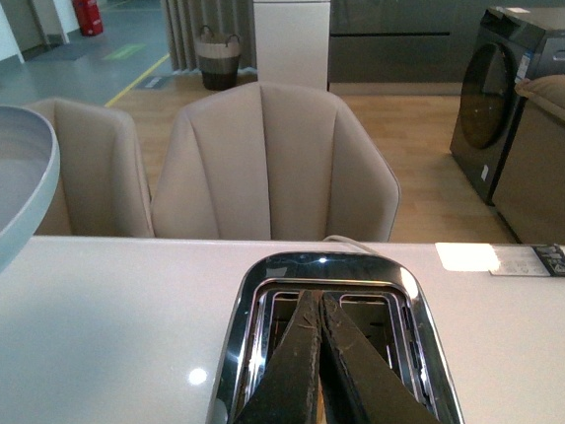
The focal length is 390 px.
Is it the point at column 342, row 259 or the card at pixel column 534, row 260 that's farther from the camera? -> The card at pixel column 534, row 260.
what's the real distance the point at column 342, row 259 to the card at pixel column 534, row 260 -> 0.454 meters.
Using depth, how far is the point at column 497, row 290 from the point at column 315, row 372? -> 0.603 meters.
